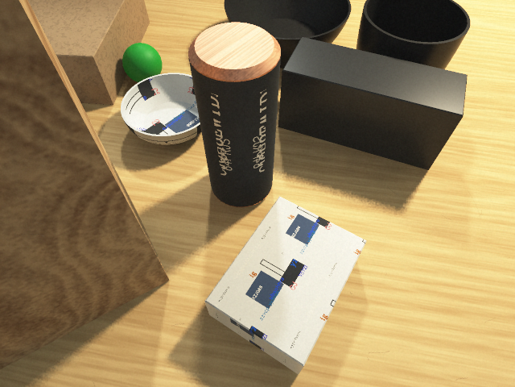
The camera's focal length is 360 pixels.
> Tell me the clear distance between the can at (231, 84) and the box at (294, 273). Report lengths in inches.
0.7
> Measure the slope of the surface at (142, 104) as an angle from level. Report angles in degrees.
49
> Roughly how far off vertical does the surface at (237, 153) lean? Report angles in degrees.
0
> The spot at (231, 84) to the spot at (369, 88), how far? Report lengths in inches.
5.5
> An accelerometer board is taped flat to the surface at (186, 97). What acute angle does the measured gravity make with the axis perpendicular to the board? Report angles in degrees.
41
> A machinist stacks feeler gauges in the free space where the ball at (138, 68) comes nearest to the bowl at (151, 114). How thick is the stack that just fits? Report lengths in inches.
0.6
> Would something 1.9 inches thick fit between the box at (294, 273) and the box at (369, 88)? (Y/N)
Y
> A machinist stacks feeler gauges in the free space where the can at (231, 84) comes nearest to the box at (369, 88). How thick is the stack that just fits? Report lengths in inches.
2.0
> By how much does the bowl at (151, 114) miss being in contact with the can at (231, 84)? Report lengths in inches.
1.2
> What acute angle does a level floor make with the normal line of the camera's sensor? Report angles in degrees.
55
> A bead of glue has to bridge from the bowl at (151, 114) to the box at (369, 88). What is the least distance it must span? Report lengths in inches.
2.4
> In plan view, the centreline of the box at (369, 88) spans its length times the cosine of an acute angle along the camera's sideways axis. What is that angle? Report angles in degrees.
22
